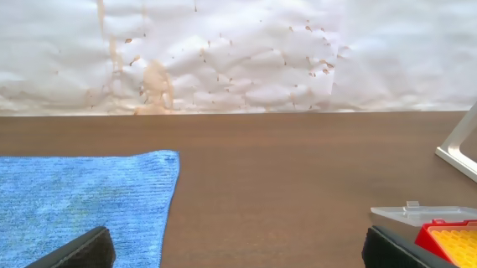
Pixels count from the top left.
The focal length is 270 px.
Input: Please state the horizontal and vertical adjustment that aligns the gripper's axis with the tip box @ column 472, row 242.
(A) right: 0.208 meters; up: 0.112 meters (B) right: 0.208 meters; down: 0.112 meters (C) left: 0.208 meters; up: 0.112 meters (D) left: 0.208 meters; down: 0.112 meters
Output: (B) right: 0.208 meters; down: 0.112 meters
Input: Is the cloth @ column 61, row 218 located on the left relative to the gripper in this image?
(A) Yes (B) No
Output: (A) Yes
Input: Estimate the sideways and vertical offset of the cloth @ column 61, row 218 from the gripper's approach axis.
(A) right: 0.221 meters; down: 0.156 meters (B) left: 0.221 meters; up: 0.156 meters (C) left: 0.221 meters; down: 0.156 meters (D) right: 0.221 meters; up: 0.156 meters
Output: (C) left: 0.221 meters; down: 0.156 meters
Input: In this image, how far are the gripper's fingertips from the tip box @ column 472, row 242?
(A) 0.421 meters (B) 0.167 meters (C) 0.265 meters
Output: (C) 0.265 meters
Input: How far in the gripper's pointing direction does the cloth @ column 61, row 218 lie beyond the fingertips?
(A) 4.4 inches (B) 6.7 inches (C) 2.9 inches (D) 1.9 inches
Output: (B) 6.7 inches
